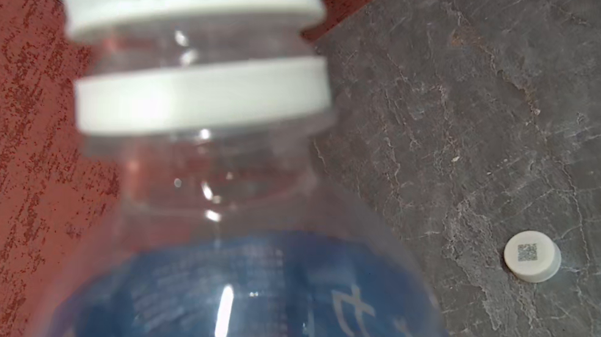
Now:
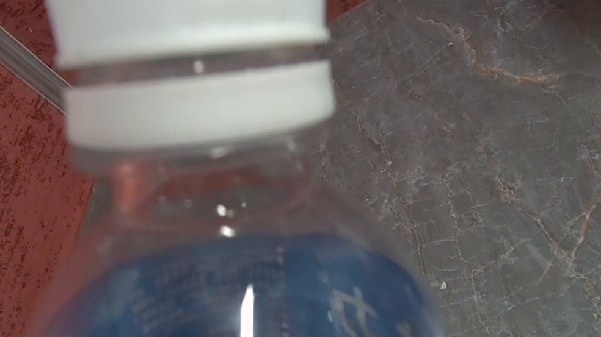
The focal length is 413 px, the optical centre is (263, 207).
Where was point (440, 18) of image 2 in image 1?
out of view
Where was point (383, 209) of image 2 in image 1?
[528, 172]
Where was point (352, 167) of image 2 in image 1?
[484, 120]
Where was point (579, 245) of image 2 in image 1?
out of view
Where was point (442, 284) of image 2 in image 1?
out of view
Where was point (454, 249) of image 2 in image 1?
out of view
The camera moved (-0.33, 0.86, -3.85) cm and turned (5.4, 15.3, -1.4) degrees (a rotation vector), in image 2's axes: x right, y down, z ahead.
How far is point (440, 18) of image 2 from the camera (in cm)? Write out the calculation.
Same point in image 1: out of view, so can't triangulate
Depth: about 45.9 cm
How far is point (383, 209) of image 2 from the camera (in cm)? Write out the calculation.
Same point in image 1: (528, 172)
Lens distortion: small
Corrected for the turn = (528, 172) rotated by (-5.4, -15.3, 1.4) degrees = (392, 217)
Disparity in x = 392 - 383 = 9 px, too small to triangulate
Depth: about 38.2 cm
